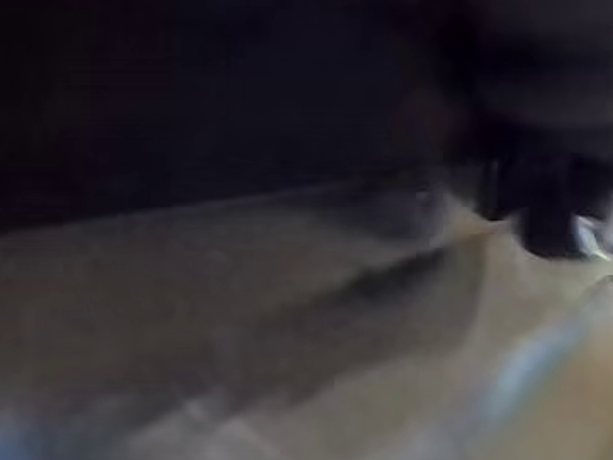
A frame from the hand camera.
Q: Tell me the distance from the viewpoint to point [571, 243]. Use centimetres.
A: about 8.2 centimetres
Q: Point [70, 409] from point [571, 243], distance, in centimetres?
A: about 8.2 centimetres
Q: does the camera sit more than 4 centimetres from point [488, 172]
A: yes
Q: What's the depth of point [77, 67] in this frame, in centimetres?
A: about 6.0 centimetres
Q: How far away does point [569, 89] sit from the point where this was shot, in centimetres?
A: about 6.2 centimetres
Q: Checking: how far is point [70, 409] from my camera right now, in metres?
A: about 0.082 metres
